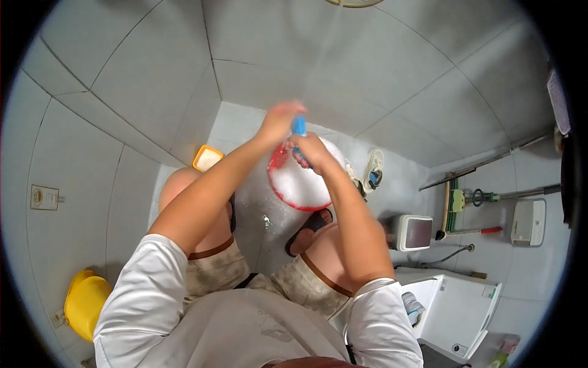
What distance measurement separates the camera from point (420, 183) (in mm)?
1058

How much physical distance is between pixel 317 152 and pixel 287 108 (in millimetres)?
124

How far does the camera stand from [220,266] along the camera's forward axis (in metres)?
0.407

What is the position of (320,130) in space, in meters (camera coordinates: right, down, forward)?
(0.193, -0.283, 1.043)

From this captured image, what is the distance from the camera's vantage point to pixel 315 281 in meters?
0.428

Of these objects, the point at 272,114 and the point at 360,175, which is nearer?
the point at 272,114

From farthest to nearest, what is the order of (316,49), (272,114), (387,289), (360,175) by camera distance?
(360,175) > (316,49) > (272,114) > (387,289)

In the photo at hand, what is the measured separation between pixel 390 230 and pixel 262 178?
70.6 centimetres

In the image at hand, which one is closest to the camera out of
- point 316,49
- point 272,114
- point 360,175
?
point 272,114

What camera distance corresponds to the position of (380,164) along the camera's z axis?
3.063 feet

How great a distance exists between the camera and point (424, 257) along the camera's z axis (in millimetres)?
938

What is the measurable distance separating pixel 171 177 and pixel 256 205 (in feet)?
1.785

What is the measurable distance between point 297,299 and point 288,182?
1.605ft

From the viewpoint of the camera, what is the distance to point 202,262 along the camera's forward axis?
14.29 inches

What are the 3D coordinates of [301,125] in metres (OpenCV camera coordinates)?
(0.035, -0.129, 0.435)

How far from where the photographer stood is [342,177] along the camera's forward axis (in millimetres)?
377

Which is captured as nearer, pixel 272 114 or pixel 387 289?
pixel 387 289

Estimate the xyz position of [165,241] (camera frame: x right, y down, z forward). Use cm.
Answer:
(-19.7, 9.8, 24.7)

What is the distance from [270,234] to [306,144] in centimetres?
58.8

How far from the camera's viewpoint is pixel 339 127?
1.009m

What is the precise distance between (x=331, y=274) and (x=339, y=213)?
16.1 centimetres

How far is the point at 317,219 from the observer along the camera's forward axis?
0.860 metres
